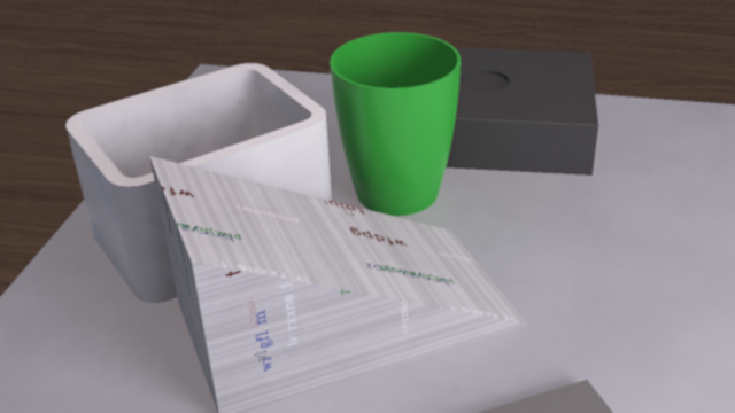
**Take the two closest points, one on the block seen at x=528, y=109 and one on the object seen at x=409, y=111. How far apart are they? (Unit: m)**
0.008 m.

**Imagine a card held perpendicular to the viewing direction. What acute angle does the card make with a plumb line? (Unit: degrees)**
35°.

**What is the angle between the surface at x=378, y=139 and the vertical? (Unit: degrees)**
6°.

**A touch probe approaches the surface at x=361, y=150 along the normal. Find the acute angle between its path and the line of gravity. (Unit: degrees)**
82°.

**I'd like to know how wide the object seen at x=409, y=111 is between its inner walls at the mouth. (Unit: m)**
0.067 m.

